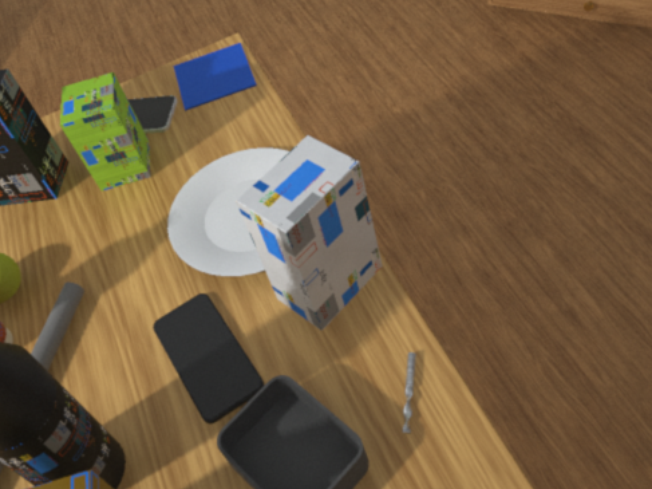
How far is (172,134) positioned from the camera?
39.41 inches

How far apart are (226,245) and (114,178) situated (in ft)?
0.667

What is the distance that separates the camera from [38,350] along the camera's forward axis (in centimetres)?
79.0

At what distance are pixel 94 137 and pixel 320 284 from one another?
36.7 cm

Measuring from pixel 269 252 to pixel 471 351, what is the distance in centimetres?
96.0

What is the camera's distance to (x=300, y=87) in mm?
2183

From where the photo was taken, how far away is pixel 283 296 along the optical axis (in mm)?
782

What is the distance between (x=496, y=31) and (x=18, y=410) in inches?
76.13

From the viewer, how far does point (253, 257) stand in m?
0.831

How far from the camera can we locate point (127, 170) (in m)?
0.939

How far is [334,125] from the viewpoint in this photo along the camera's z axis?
2.059 metres

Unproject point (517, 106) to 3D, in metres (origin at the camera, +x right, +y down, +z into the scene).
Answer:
(0.516, -0.372, 1.971)

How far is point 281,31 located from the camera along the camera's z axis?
2372 mm

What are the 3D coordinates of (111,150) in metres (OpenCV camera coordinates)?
(-0.271, -0.118, 0.908)
